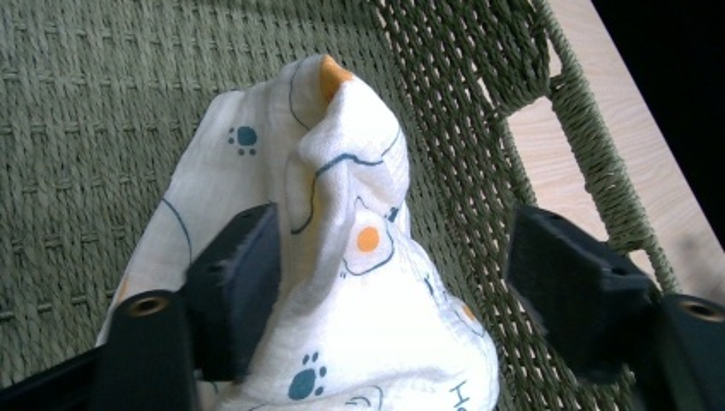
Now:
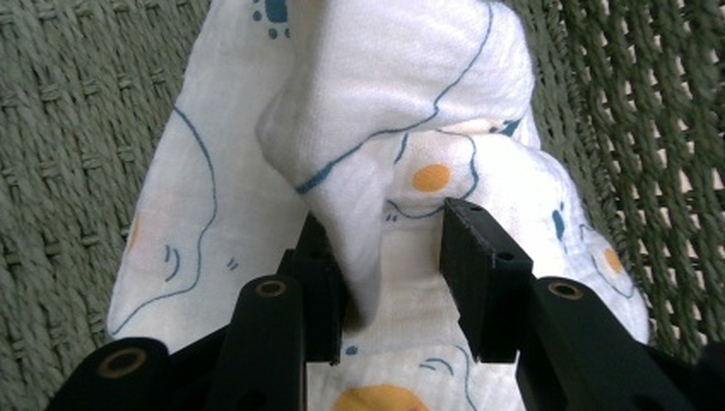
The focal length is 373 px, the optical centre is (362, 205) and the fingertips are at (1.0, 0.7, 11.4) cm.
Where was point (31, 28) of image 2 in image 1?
[59, 137]
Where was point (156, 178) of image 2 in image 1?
[145, 250]
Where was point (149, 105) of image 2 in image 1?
[141, 196]
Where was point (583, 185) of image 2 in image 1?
[453, 267]
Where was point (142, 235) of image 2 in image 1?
[128, 293]
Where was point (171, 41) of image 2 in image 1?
[163, 153]
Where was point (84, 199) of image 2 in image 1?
[78, 265]
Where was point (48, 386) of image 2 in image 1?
out of view
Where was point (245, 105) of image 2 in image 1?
[217, 199]
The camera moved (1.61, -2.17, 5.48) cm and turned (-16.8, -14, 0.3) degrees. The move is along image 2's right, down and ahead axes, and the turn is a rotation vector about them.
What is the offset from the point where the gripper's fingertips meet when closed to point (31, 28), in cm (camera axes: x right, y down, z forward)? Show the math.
Match in image 1: (59, 137)
Lens distortion: small
Corrected for the turn = (59, 137) rotated by (16.8, 14, -0.3) degrees = (168, 36)
Parallax in x = 168 - 31 = 137 px
Pixels from centre = 168 - 362 = -194 px
Depth = (focal length * move right - pixels from centre * move ahead) / parallax = (373 * 1.61 - (-194) * 5.48) / 137 = (600.53 - (-1063.12)) / 137 = 1663.65 / 137 = 12.1 cm
Right of the camera = (x - centre x) * depth / focal length = (31 - 362) * 12.1 / 373 = -10.7 cm
Down from the camera = (y - centre y) * depth / focal length = (28 - 205) * 12.1 / 373 = -5.7 cm
Offset = (right, down, depth) - fingertips = (-10.7, -5.7, 12.1) - (1.0, 0.7, 11.4) = (-11.7, -6.4, 0.7) cm
If I closed now, would that point be between the fingertips? no
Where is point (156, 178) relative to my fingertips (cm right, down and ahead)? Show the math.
Match in image 1: (145, 250)
Lens distortion: small
Corrected for the turn = (145, 250) rotated by (16.8, 14, -0.3) degrees = (253, 141)
Parallax in x = 253 - 156 = 97 px
Pixels from centre = 253 - 362 = -109 px
Depth = (focal length * move right - pixels from centre * move ahead) / parallax = (373 * 1.61 - (-109) * 5.48) / 97 = (600.53 - (-597.32)) / 97 = 1197.85 / 97 = 12.3 cm
Right of the camera = (x - centre x) * depth / focal length = (156 - 362) * 12.3 / 373 = -6.8 cm
Down from the camera = (y - centre y) * depth / focal length = (178 - 205) * 12.3 / 373 = -0.9 cm
Offset = (right, down, depth) - fingertips = (-6.8, -0.9, 12.3) - (1.0, 0.7, 11.4) = (-7.8, -1.6, 0.9) cm
If I closed now, would that point be between the fingertips? no
